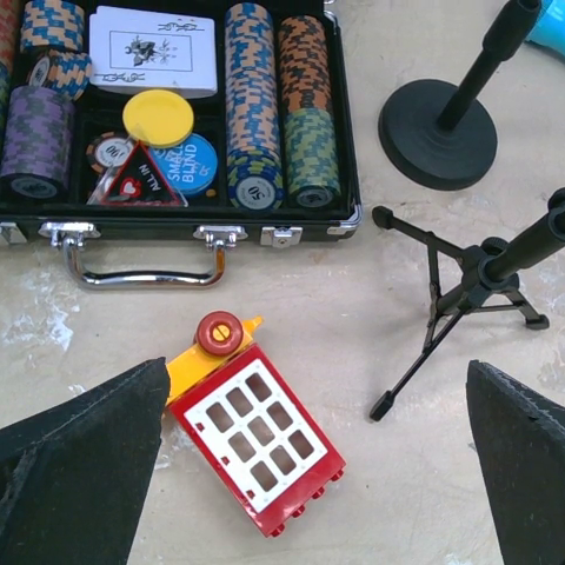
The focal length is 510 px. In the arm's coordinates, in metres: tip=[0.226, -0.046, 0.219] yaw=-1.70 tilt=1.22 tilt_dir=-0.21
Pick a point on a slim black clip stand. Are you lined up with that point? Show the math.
Slim black clip stand: pixel (434, 123)
Spot straight below the gripper: (267, 427)
Offset right in the picture ≈ 0.133 m
Offset up in the picture ≈ 0.261 m
Picture right, in the arm's axes = (cos(yaw), sin(yaw)) = (cos(-1.70), sin(-1.70)) = (-0.129, -0.992)
Picture up, in the arm's axes = (-sin(yaw), cos(yaw)) = (0.992, -0.129)
Move = offset right × picture right + offset up × picture up = 0.133 × (-0.129, -0.992) + 0.261 × (0.992, -0.129) = (0.242, -0.166) m
Target = tip + move = (0.226, -0.046) + (0.242, -0.166) = (0.468, -0.212) m
Length of the move = √(0.242² + (-0.166)²) = 0.293 m
Lined up (within 0.02 m)? 0.293 ≥ 0.02, so no
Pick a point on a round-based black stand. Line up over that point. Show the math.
Round-based black stand: pixel (445, 158)
Spot straight below the gripper: (267, 427)
Offset right in the picture ≈ 0.142 m
Offset up in the picture ≈ 0.228 m
Picture right, in the arm's axes = (cos(yaw), sin(yaw)) = (cos(-1.70), sin(-1.70)) = (-0.129, -0.992)
Picture up, in the arm's axes = (-sin(yaw), cos(yaw)) = (0.992, -0.129)
Move = offset right × picture right + offset up × picture up = 0.142 × (-0.129, -0.992) + 0.228 × (0.992, -0.129) = (0.208, -0.170) m
Target = tip + move = (0.226, -0.046) + (0.208, -0.170) = (0.434, -0.216) m
Length of the move = √(0.208² + (-0.170)²) = 0.269 m
Lined up already (within 0.02 m)? 0.269 ≥ 0.02, so no
